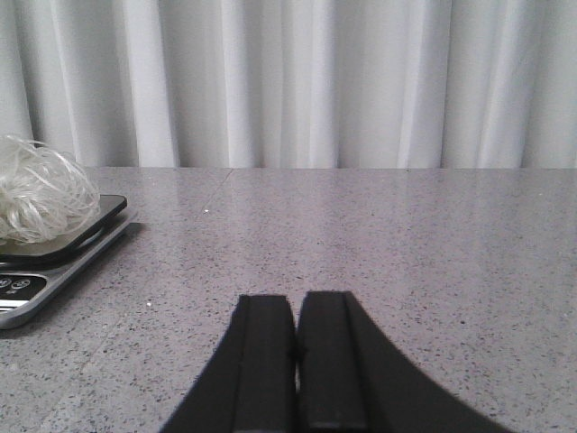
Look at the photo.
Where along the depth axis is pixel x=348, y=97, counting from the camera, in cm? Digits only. 69
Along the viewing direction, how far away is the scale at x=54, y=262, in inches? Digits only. 14
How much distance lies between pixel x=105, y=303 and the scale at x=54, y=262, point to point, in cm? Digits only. 5
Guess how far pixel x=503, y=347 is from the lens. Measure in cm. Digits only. 28
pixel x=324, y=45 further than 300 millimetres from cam yes
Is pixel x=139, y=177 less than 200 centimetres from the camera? yes
